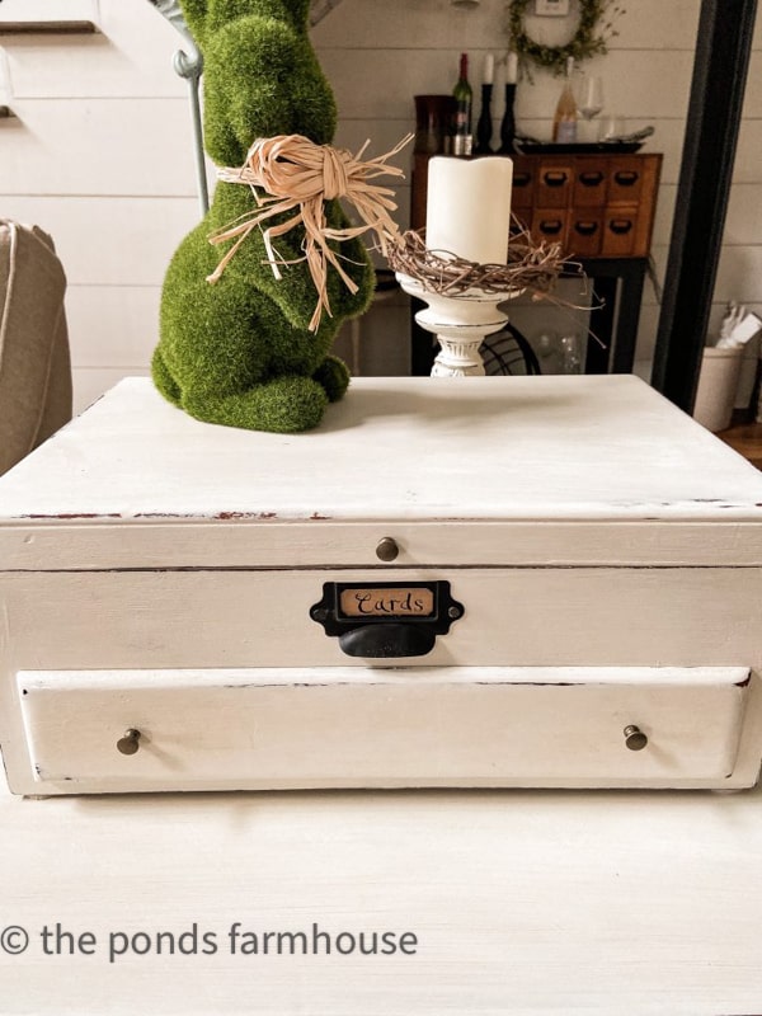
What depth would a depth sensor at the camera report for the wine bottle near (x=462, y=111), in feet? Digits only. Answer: 9.9
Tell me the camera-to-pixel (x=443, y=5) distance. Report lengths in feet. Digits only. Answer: 10.1
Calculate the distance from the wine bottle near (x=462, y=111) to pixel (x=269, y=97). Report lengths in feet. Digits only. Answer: 5.9
